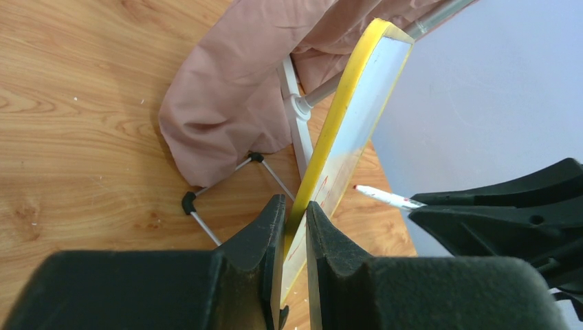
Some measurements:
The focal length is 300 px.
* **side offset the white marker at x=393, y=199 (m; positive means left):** -0.08
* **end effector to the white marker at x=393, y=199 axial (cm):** 5
